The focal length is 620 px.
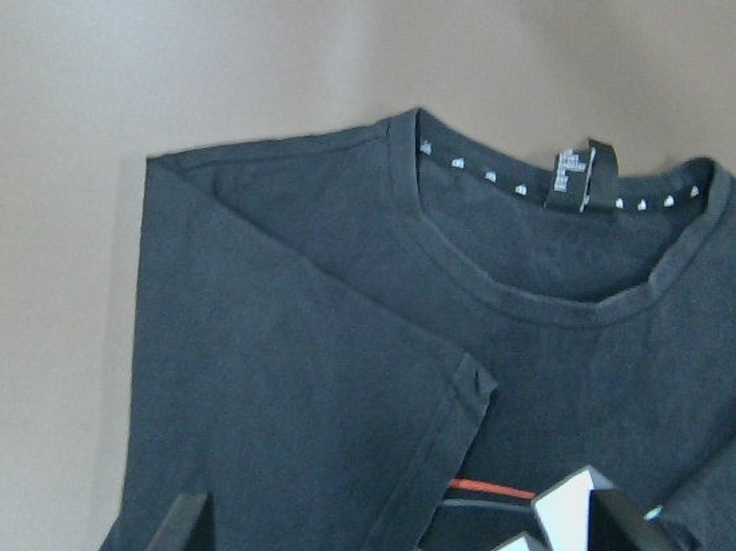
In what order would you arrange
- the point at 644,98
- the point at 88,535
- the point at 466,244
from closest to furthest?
1. the point at 88,535
2. the point at 466,244
3. the point at 644,98

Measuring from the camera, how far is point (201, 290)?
0.307 metres

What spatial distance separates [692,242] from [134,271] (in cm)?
29.5

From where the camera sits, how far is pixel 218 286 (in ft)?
1.010

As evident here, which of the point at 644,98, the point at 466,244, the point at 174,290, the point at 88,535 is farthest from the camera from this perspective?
the point at 644,98

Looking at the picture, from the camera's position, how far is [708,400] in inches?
12.29

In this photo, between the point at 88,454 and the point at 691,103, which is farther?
the point at 691,103

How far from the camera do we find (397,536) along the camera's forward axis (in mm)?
275

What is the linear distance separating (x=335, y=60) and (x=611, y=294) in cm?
19.9

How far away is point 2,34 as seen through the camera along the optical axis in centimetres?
34.1

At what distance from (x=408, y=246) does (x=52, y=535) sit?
21.3cm

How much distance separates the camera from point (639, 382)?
312 millimetres

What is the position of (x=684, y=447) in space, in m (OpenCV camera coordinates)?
(0.153, 0.083, 0.304)

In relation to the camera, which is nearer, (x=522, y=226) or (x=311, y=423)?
(x=311, y=423)

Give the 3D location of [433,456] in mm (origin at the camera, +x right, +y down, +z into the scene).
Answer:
(30, 84, 287)

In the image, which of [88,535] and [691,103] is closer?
[88,535]

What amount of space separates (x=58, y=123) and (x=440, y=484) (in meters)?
0.269

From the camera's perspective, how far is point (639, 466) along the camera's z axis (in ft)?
0.979

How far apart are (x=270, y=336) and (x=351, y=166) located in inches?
4.05

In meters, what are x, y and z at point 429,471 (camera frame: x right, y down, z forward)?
(0.028, 0.090, 0.284)

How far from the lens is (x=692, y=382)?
31.4 cm

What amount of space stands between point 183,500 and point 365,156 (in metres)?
0.242

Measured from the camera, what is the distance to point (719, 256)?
1.113 feet
